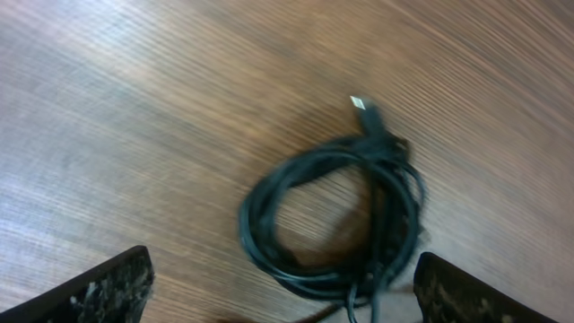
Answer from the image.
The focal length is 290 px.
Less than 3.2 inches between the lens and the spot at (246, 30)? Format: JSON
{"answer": false}

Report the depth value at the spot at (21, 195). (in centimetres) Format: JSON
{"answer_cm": 14.1}

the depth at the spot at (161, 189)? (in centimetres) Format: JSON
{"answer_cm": 15.1}

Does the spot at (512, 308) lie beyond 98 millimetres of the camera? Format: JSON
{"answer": false}

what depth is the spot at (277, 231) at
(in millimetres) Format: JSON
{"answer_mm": 165}

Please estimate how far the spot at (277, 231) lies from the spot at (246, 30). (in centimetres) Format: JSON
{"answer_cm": 10.8}

